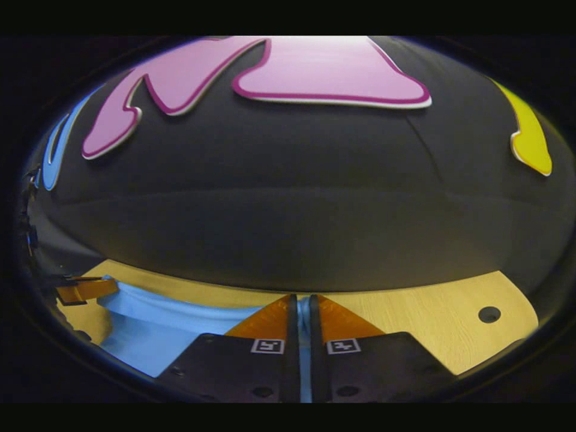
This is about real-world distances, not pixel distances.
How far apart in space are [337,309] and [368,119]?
169 mm

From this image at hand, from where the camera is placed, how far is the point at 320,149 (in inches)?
5.43

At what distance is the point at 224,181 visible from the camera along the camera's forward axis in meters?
0.164

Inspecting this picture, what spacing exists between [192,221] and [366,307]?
0.980 feet

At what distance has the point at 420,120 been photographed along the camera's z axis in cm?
10.1

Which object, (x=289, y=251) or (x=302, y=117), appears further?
(x=289, y=251)

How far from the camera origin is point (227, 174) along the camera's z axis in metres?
0.159

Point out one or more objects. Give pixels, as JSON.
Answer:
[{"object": "shirt", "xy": [156, 330]}]

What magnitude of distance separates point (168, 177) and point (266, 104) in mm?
134

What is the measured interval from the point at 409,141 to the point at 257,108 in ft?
0.439

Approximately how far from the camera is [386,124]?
4.50 inches

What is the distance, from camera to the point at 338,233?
0.186 m

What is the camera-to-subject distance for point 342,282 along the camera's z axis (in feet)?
0.817

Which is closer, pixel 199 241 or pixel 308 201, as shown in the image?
pixel 308 201

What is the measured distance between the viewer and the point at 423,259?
19.9cm

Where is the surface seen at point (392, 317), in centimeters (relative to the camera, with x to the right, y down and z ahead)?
(16.6, 18.0, 20.7)

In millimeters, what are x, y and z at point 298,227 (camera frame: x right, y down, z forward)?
(11, 14, 188)

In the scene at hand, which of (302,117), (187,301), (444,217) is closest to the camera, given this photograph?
(302,117)
